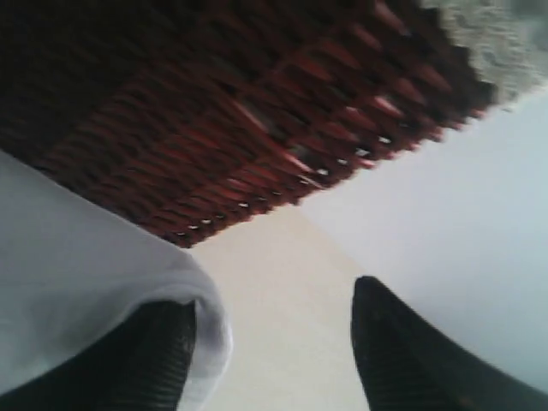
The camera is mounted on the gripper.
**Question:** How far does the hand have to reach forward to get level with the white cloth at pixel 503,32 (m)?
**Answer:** I'd say 0.099 m.

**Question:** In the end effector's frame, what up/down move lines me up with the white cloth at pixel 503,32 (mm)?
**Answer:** Shift 71 mm up.

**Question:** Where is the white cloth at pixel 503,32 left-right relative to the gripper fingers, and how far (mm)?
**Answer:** Just about 104 mm to the right.

